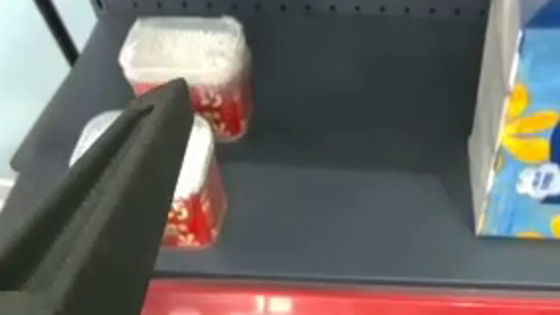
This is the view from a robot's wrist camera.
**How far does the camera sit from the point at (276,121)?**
565 mm

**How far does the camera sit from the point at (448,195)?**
501 mm

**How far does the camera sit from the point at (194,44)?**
516 mm

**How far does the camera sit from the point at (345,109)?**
567 mm

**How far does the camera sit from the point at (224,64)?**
502 mm

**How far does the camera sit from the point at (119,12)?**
690 mm

